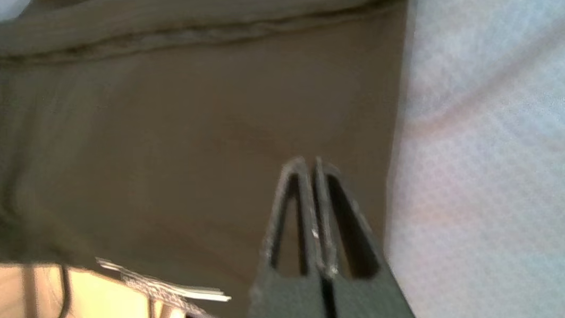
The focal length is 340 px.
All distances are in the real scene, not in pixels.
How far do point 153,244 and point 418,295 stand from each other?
23.3cm

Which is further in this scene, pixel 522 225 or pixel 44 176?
pixel 44 176

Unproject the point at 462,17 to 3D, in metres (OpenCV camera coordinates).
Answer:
(0.112, -0.088, 0.215)

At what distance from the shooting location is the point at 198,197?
0.944 feet

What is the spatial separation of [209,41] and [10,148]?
27.2 centimetres

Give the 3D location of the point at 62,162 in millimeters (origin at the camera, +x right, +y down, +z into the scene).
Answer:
(-219, 4, 337)

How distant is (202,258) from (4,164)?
0.261 meters

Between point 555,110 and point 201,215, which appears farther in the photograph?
point 201,215

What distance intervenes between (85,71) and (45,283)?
1.531 meters

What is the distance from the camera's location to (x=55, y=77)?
0.342 meters

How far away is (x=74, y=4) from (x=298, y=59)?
0.821 feet

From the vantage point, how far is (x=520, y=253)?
0.725ft

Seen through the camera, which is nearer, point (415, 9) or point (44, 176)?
point (415, 9)

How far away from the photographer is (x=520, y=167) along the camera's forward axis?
8.48 inches

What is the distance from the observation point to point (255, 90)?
0.260 metres

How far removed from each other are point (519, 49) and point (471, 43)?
27 millimetres

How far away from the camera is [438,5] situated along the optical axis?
0.220 metres

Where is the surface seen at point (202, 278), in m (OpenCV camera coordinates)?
(-0.072, 0.107, 0.304)

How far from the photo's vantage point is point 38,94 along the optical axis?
35.3cm

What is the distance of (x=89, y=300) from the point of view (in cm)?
135.6

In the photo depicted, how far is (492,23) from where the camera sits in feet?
0.687
